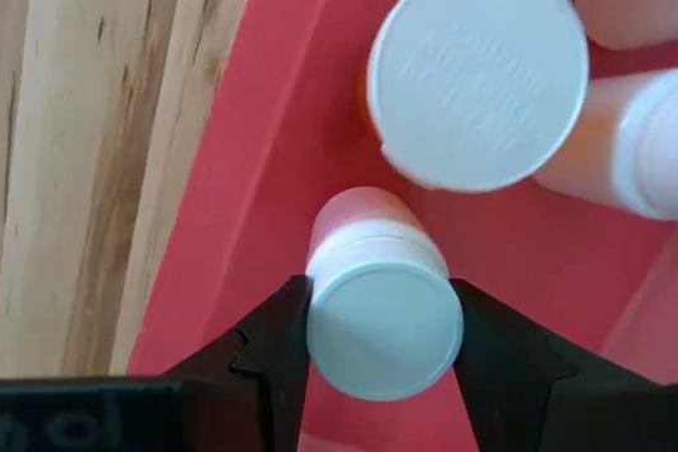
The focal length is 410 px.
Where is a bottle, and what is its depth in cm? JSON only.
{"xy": [651, 158], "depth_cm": 9.7}
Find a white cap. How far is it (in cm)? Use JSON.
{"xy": [477, 64], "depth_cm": 8.4}
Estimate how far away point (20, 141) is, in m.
0.142
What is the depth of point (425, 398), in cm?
18.4
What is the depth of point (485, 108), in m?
0.085
